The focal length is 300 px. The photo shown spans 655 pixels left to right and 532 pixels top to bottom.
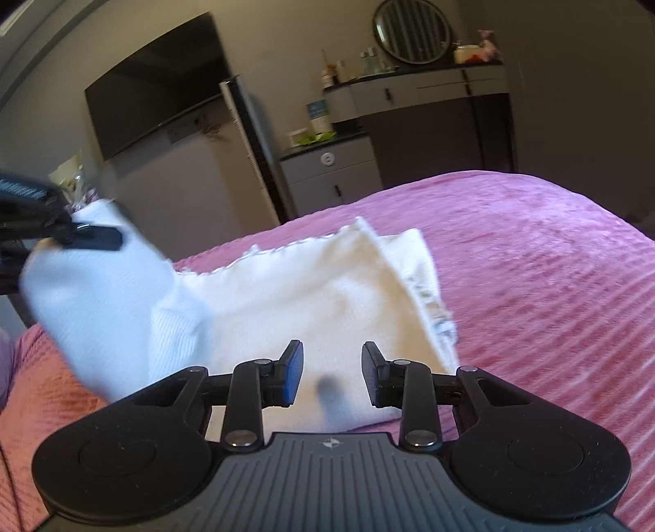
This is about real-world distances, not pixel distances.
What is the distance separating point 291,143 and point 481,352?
1484mm

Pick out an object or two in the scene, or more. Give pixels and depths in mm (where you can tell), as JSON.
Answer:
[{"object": "white knit garment", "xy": [310, 286], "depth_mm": 286}, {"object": "pink bedspread", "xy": [532, 266], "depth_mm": 218}, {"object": "wall television", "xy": [160, 82], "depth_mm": 1232}, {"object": "round mirror", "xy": [414, 30]}, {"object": "tall white fan", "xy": [249, 151], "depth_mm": 1306}, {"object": "grey cabinet", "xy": [331, 172], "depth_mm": 1214}]

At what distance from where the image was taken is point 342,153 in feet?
3.86

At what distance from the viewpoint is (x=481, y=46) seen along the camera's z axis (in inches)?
41.29

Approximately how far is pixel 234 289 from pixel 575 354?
1.083 ft

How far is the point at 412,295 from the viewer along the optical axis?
199 millimetres

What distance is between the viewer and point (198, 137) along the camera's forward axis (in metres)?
1.49

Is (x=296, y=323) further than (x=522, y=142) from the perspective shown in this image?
No

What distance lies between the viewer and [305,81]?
129.7cm

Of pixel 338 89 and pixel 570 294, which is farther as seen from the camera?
pixel 338 89

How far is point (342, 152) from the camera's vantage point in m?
1.18

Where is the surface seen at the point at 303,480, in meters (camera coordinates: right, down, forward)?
(-0.005, 0.036, 0.045)

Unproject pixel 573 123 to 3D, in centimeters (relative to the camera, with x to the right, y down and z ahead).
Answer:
(87.7, -56.1, 74.1)

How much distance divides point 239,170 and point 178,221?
0.52 m

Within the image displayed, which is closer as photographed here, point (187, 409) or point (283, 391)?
point (187, 409)

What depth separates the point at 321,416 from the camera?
162 mm

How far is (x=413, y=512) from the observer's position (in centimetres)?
3.7

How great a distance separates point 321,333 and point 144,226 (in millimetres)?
1945
